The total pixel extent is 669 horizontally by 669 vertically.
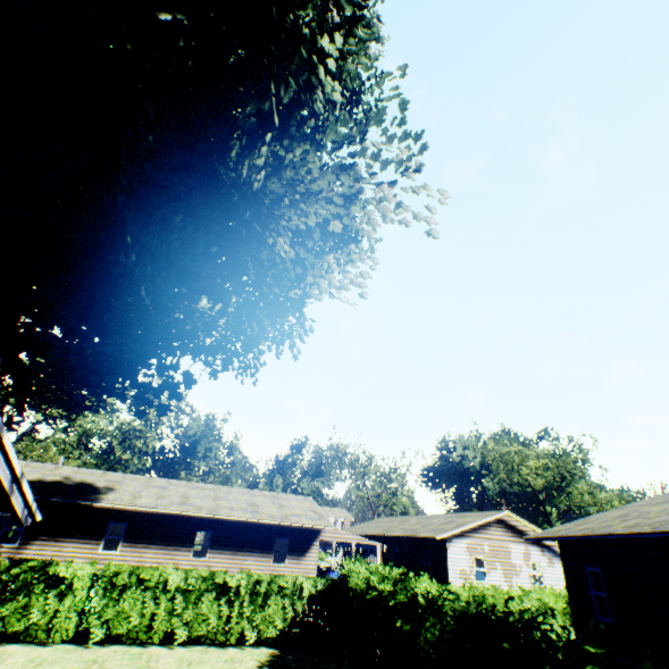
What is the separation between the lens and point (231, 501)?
2541cm

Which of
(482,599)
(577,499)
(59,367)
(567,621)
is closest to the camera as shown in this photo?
(482,599)

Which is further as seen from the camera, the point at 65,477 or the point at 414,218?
the point at 65,477

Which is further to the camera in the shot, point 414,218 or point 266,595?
point 266,595

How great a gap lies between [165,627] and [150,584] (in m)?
1.48

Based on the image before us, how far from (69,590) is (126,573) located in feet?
5.40

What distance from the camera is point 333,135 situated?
10047mm

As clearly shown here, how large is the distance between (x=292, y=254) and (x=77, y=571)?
1354 cm

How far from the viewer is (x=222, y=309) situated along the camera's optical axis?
53.1ft

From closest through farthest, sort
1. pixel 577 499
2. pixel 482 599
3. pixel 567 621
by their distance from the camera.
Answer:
1. pixel 482 599
2. pixel 567 621
3. pixel 577 499

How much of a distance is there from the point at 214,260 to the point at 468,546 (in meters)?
27.4

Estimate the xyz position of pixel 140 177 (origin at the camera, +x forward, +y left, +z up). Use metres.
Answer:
(8.67, 4.58, 3.69)

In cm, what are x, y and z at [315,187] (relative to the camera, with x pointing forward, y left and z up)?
(1005, 54, 402)

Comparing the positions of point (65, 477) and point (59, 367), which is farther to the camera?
point (65, 477)

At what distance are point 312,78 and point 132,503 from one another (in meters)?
23.8

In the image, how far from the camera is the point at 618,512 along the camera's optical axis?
47.3 ft

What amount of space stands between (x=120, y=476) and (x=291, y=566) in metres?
13.8

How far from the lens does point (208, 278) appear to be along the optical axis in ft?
45.1

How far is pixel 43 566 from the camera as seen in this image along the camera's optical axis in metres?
12.2

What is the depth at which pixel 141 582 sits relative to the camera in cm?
1285

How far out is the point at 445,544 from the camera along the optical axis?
82.6 feet

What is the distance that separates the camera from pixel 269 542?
2380 centimetres

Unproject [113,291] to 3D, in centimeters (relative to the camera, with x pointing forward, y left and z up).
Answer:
(955, 578, 113)
